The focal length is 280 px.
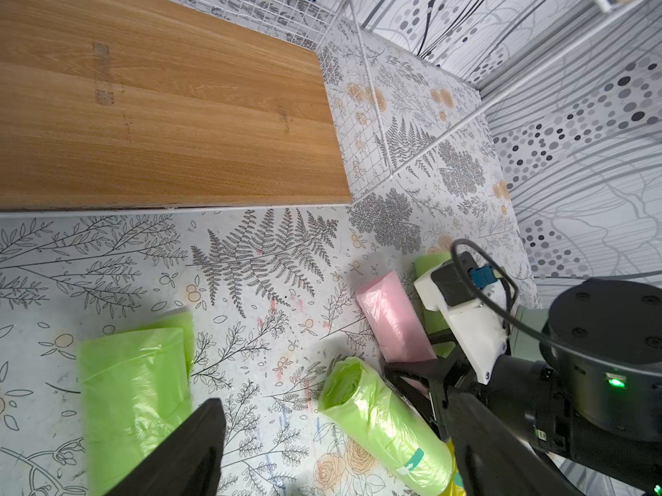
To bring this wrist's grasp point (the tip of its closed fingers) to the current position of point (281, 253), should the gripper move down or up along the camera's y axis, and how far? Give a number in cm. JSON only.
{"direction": "up", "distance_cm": 4.6}

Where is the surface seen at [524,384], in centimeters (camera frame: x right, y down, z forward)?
(14.5, 9.6, 20.7)

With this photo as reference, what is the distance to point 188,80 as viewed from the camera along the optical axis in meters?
0.255

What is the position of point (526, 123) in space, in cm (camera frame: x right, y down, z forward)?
(44.6, -26.5, 63.1)

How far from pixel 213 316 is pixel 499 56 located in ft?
2.465

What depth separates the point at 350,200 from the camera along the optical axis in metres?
0.332

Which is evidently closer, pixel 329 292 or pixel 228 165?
pixel 228 165

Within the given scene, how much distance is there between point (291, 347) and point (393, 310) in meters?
0.109

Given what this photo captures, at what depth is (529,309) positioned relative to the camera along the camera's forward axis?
49.8cm

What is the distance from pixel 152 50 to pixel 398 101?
0.343 meters

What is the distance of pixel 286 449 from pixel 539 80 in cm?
79.5

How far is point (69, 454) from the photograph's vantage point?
171 mm

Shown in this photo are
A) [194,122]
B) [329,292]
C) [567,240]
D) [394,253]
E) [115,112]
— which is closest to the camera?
[115,112]

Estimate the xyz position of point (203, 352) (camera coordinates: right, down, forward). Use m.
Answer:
(-0.101, 0.078, 0.223)

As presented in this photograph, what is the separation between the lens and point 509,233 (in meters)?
0.565

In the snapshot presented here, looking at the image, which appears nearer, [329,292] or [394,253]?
[329,292]

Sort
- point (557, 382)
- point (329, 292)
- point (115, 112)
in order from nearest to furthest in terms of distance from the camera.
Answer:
point (557, 382), point (115, 112), point (329, 292)

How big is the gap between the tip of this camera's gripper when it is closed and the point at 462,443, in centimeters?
4.0

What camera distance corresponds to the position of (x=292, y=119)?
0.310m

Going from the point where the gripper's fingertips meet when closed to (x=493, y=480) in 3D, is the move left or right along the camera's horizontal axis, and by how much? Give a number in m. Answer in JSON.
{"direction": "right", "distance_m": 0.036}

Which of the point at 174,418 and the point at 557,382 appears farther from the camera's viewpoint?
the point at 557,382

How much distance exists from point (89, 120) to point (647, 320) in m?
0.364

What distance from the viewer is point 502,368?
22.3 cm

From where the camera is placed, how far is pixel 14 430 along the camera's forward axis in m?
0.162

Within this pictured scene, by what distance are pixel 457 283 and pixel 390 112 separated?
30.8cm

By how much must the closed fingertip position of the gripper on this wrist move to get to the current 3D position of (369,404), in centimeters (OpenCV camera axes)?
(3.1, 7.4, 14.2)

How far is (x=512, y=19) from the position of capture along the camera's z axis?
53.6 cm
